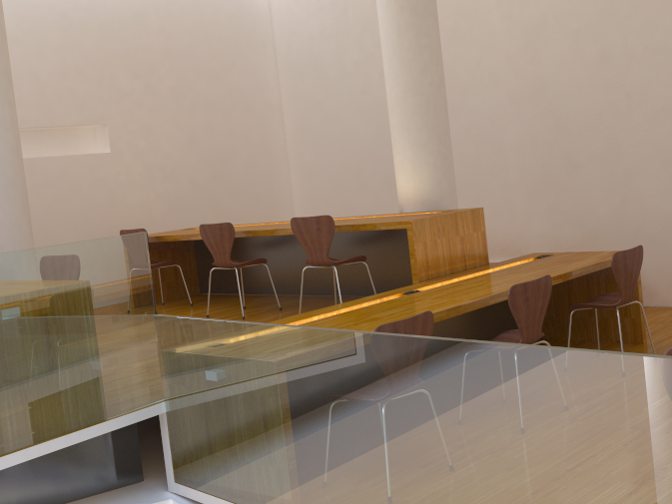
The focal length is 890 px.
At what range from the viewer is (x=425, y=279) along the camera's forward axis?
17.8 feet

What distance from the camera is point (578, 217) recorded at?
739 cm

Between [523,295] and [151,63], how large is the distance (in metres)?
5.30

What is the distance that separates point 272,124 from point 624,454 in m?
7.57

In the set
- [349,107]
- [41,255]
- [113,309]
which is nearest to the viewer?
[41,255]

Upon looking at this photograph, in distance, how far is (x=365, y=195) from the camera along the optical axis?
895cm

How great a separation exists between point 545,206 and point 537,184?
200 millimetres

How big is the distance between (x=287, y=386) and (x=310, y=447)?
24 cm

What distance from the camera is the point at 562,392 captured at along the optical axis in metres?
2.40

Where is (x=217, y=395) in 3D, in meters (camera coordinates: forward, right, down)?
(3.66, -0.49, 0.59)

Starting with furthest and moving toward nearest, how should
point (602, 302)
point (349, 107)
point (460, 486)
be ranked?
point (349, 107), point (602, 302), point (460, 486)

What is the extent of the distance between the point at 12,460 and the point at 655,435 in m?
2.39

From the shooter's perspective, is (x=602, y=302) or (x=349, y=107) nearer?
(x=602, y=302)

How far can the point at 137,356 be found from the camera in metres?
3.89

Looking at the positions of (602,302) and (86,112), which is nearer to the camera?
(602,302)

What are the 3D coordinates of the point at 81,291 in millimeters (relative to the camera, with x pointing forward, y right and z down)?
(3677, -1066, 167)

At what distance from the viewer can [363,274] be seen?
667cm

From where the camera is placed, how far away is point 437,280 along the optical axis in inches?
211

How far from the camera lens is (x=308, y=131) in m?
9.38

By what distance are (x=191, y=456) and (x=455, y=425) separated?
1.59 meters

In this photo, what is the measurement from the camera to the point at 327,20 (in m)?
8.98

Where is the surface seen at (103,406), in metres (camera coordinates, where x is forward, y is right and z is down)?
(3.75, -0.99, 0.66)

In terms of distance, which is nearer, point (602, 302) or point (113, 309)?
point (113, 309)
